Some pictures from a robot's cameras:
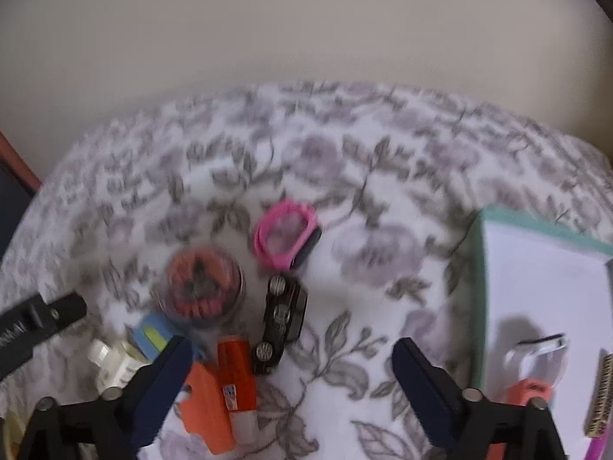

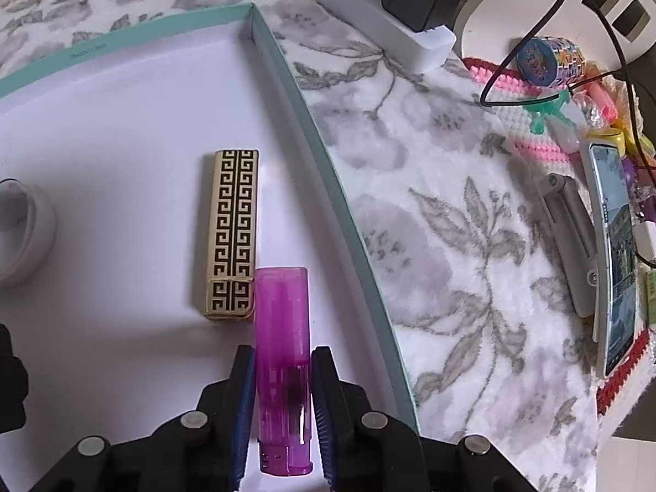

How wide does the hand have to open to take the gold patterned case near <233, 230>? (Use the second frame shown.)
21 mm.
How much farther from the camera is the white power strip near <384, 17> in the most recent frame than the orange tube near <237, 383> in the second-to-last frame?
28 mm.
